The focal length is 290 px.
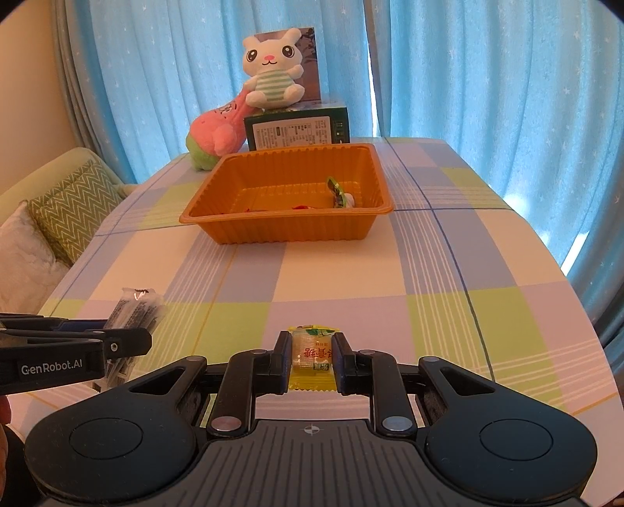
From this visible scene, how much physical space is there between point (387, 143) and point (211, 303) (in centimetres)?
58.9

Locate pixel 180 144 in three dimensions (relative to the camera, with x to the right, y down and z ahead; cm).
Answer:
(-53.1, -51.3, 103.2)

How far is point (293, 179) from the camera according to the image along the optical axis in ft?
1.642

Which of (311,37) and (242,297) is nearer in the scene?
(242,297)

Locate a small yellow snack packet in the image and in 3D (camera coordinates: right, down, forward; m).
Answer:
(313, 356), at (0.001, 0.038, 0.123)

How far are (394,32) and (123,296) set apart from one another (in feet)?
2.770

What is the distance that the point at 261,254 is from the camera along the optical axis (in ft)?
1.250

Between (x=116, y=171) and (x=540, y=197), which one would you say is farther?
(x=116, y=171)

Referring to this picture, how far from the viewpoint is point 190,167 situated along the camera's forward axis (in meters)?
0.678

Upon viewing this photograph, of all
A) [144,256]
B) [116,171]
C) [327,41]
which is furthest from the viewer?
[116,171]

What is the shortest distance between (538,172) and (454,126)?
1.031 feet

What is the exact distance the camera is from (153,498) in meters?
0.033

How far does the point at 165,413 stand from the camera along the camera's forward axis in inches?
2.22

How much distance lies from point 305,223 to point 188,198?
31.0 centimetres

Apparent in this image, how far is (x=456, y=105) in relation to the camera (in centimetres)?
65.0

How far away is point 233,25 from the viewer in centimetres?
66.8

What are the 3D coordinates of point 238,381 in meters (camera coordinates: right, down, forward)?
(-0.020, 0.031, 0.076)

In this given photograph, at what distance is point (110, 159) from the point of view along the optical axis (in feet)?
3.887
